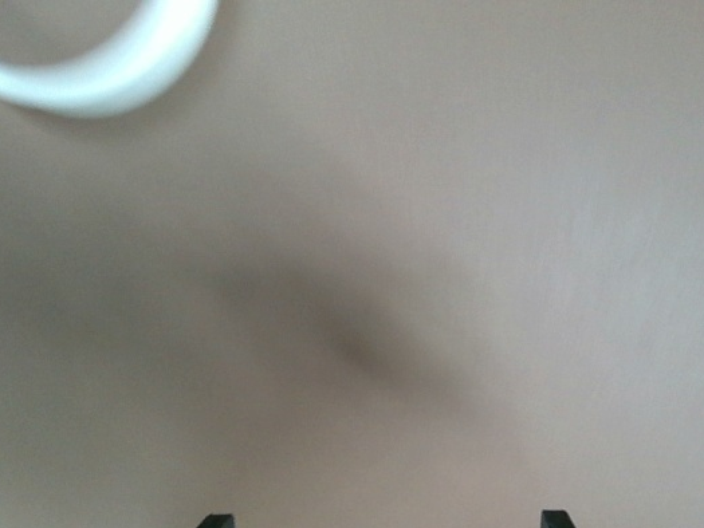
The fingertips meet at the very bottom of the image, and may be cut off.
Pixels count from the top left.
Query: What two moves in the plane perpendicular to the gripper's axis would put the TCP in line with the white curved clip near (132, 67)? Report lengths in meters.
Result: 0.129 left and 0.178 up
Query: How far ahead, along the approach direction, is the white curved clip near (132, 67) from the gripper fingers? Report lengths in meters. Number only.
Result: 0.097
